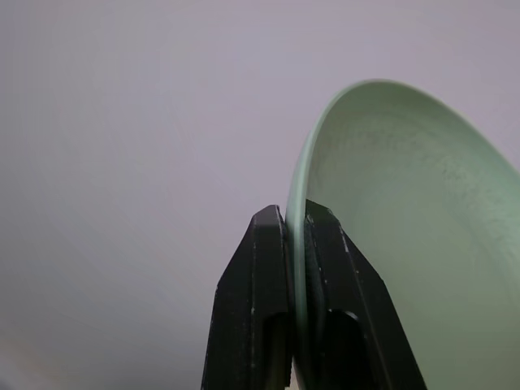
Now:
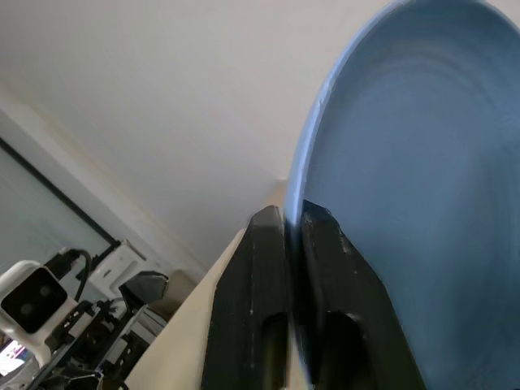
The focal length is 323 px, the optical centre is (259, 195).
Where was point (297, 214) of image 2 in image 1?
moved
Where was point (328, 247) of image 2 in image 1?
on the gripper
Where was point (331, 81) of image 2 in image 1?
moved
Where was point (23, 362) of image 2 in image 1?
out of view
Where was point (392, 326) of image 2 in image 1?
on the gripper
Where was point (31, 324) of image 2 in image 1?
out of view
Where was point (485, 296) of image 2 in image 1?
out of view
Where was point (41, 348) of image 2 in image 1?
out of view
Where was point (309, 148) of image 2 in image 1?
moved
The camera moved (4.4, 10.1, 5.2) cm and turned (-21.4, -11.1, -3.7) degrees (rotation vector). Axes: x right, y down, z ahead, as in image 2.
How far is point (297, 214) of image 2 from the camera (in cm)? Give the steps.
Same point in image 1: it moved, so can't triangulate
Depth: about 8.1 cm
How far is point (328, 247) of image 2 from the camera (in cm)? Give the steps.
Same point in image 1: it moves with the camera, so can't triangulate
Depth: about 7.1 cm
